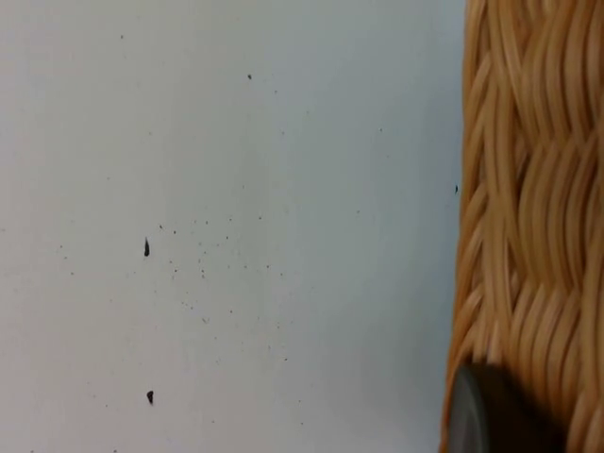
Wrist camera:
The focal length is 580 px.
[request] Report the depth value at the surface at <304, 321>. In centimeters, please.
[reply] 24.4 cm
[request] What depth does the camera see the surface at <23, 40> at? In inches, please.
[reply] 7.3 in
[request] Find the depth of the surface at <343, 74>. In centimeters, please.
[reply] 24.5 cm
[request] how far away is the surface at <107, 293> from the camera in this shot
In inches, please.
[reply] 8.1 in
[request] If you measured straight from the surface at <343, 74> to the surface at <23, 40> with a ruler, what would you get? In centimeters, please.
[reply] 12.1 cm
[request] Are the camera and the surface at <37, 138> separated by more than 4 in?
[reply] yes
